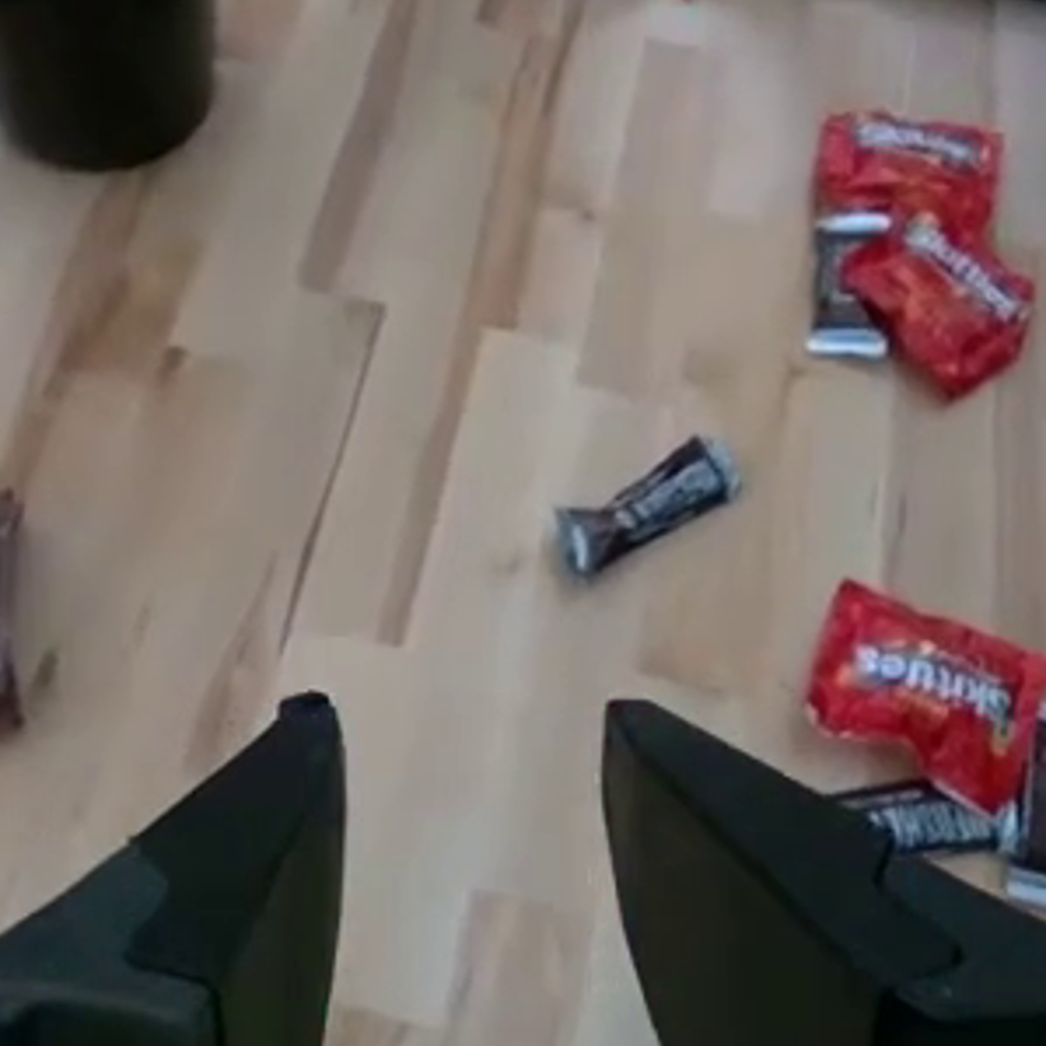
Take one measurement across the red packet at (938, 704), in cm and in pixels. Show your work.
Actual span ≈ 8.1 cm
Endpoints: (818, 658), (1033, 741)
Span in pixels = √((1033 - 818)² + (741 - 658)²) = 230 px
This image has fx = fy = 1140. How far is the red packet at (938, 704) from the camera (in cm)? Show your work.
Depth = focal length · actual span / span in pixels = 1140 · 8.1 / 230 = 40.1 cm
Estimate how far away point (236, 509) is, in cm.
45.8
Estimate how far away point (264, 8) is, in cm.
58.1
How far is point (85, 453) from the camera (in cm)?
46.8
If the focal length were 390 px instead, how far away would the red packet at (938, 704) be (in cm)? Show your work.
Depth = focal length · actual span / span in pixels = 390 · 8.1 / 230 = 13.7 cm
